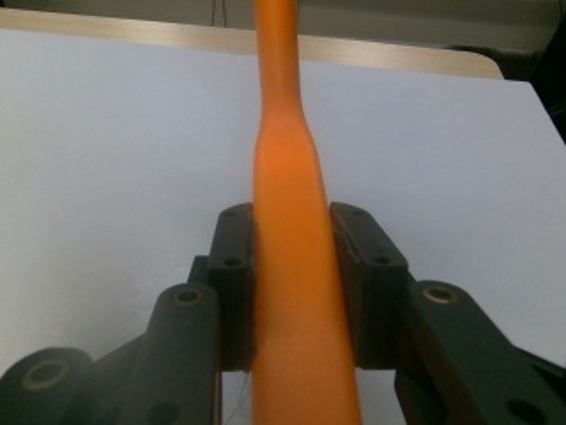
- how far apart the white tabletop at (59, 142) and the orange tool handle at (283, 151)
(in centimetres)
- Around 17.7 cm, point to point.
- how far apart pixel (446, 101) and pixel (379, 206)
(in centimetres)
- Around 12.7 cm, point to point.
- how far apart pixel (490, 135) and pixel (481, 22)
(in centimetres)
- Around 120.1 cm, point to point.
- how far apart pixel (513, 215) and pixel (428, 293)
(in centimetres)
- Around 17.1 cm, point to point.
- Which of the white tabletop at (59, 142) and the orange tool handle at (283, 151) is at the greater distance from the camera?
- the white tabletop
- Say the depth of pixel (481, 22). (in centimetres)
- I'd estimate 122.3 cm.
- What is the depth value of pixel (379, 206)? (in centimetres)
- It's roughly 21.3 cm from the lens.
